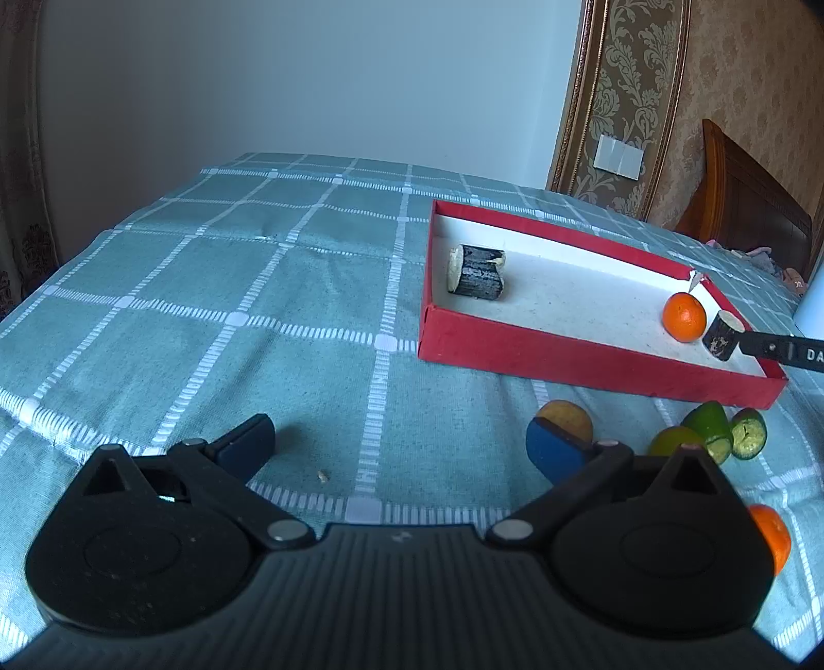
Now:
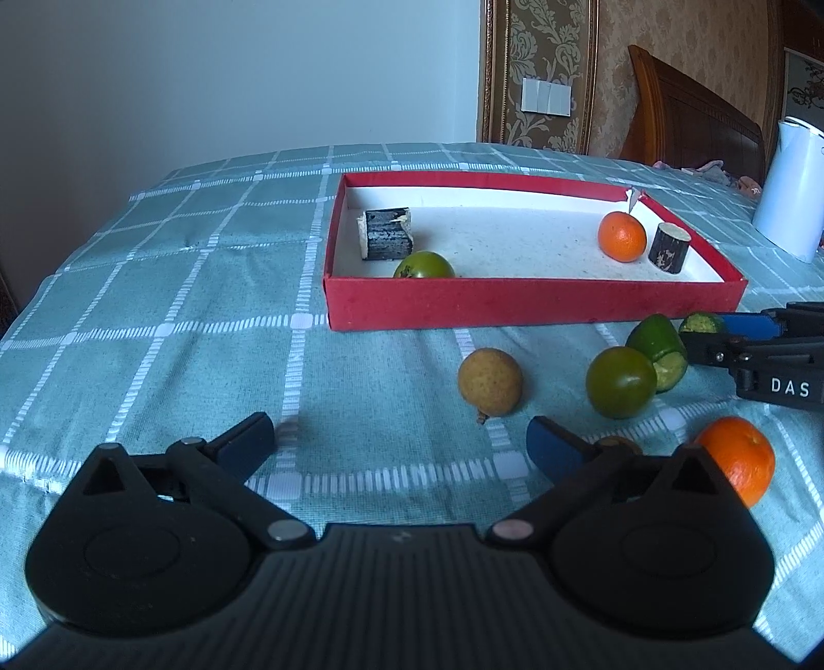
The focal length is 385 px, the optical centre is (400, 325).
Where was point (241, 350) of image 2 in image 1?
[322, 360]
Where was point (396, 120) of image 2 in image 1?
[472, 151]
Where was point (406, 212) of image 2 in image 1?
[501, 255]
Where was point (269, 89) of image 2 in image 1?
[355, 94]
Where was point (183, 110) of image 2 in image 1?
[266, 95]
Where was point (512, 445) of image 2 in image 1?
hidden
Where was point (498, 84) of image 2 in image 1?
[577, 136]
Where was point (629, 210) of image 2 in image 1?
[689, 290]
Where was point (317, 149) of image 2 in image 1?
[396, 165]
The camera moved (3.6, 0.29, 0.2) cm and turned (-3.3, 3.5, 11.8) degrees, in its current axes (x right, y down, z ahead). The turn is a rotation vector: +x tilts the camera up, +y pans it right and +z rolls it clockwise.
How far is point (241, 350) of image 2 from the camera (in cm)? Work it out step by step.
Match in image 1: (322, 360)
Lens distortion: too large to triangulate
Estimated depth ≈ 19.5 cm
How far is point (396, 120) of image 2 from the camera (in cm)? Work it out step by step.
Match in image 1: (472, 151)
Lens distortion: too large to triangulate
Estimated depth ≈ 80.3 cm
